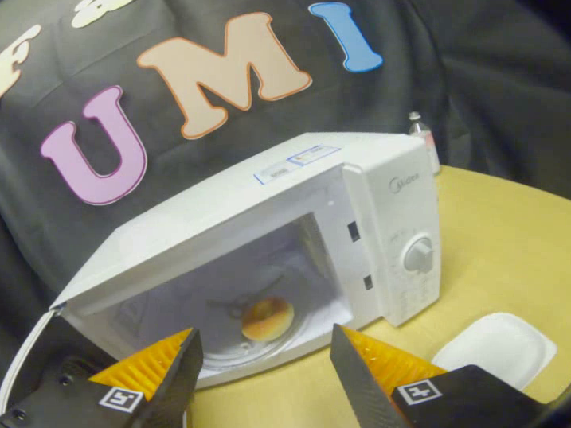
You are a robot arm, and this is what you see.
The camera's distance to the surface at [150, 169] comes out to 539 mm.
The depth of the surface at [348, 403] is 211 mm.
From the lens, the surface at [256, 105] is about 548 mm away.
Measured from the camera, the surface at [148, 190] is 554 mm away.
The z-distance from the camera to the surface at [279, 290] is 395 mm.
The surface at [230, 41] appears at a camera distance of 463 mm.
